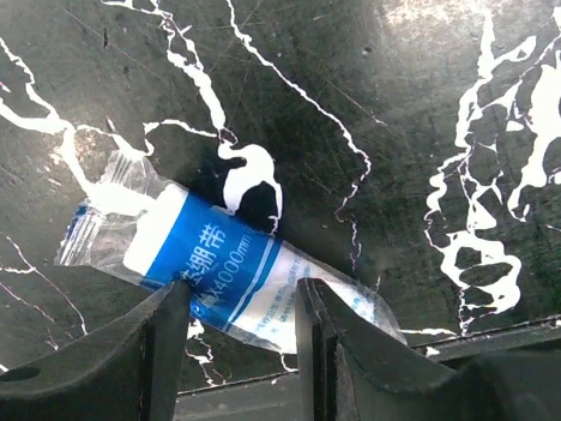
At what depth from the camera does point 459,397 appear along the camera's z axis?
0.139 ft

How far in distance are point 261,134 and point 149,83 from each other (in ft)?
0.12

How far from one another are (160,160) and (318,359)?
8.1 centimetres

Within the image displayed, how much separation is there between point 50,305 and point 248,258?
0.10 metres

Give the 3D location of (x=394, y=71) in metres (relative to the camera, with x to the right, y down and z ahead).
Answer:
(0.031, -0.038, 0.131)

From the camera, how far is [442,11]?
0.12 meters

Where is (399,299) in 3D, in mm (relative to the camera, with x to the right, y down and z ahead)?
(45, 34, 179)

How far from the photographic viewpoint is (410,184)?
15.0cm

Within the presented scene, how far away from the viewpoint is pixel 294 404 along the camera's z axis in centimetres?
22.4

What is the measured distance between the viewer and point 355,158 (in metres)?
0.15

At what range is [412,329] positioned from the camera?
0.19m

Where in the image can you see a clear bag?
(224, 265)

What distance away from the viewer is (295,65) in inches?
5.16

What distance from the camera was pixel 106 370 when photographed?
0.07 m

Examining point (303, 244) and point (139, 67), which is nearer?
point (139, 67)

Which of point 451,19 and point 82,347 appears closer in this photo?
point 82,347

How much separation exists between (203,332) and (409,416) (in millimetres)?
158

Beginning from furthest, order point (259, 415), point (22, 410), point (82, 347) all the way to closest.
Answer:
point (259, 415)
point (82, 347)
point (22, 410)
